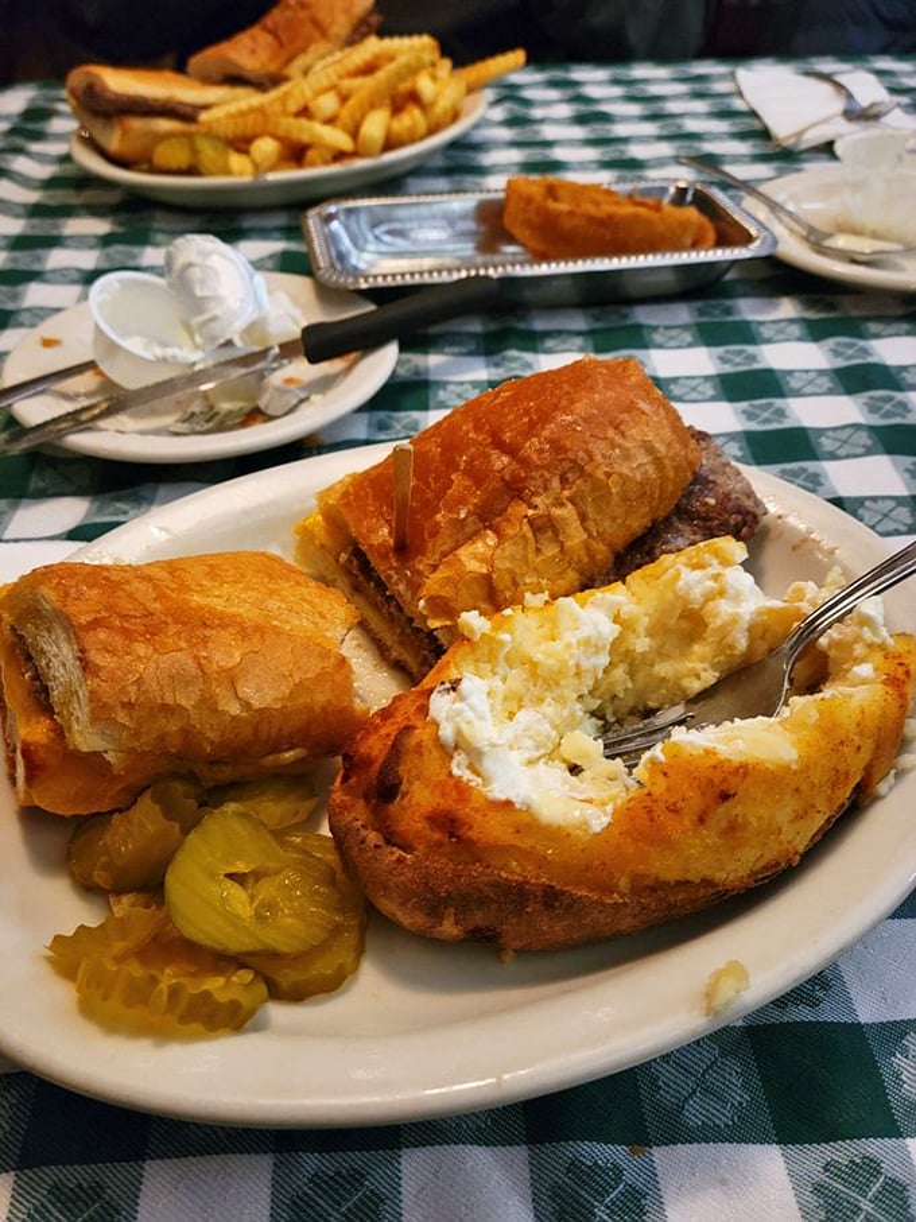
1. Give me the range from the camera to the foil serving tray.
a: 117.7 cm
b: 68.9 cm
b
2. From where the camera sits, does the pickle slice at (156,977) lie nearer than pixel (655,488)?
a: No
b: Yes
b
3. Pixel (660,660) — depth?
a: 42.5 cm
b: 20.0 cm
a
4. Tell me the distance from the viewpoint to pixel (275,45).
a: 143.9 cm
b: 79.4 cm
b
5. pixel (865,225) further than 100 cm from cam
a: Yes
b: No
b
